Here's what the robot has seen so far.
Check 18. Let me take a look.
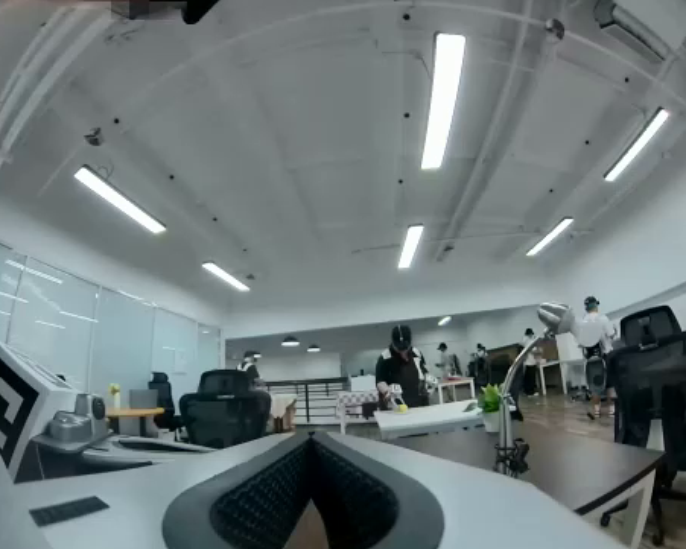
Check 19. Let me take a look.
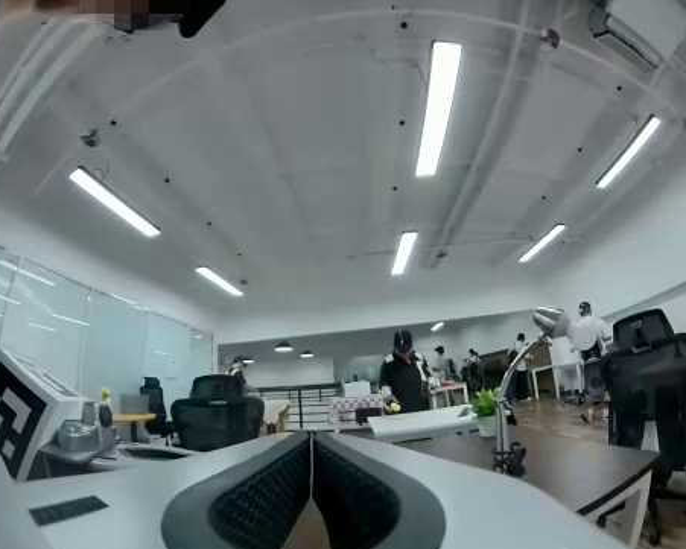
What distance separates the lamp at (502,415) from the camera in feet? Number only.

1.2

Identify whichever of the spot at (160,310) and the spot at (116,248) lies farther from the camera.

spot at (160,310)

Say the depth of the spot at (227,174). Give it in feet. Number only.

8.9

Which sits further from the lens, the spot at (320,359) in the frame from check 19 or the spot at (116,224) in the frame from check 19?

spot at (320,359) in the frame from check 19

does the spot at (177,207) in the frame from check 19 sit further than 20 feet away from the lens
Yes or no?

no

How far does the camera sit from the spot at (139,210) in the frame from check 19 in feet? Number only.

9.1

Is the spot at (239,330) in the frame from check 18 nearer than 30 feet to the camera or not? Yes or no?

yes

